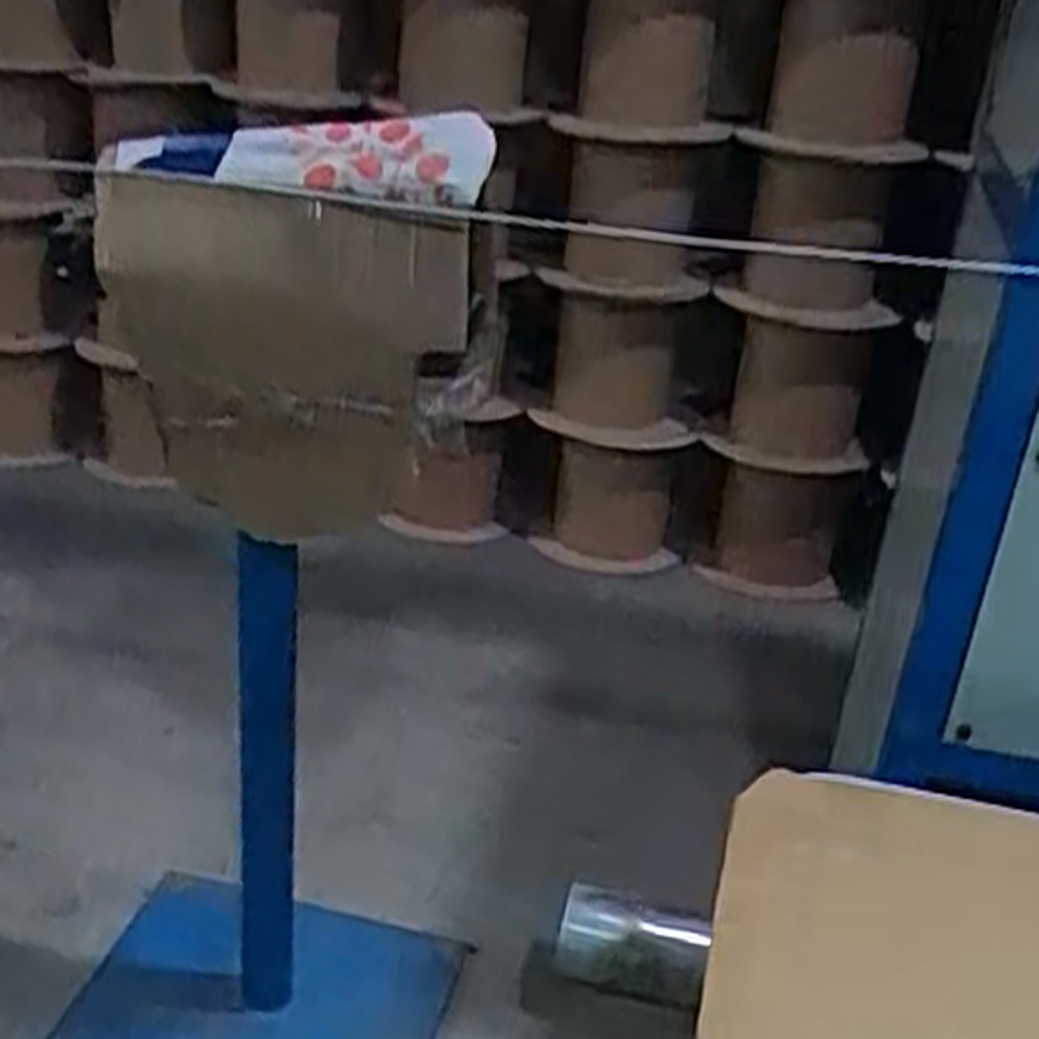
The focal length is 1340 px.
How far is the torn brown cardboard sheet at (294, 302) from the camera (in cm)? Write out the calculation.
Edges: (294, 125), (294, 543)
True size: about 37.9 cm
Size in pixels = 543 - 125 = 418 px
Distance = focal length * true size / size in pixels = 1340 * 37.9 / 418 = 121.5 cm
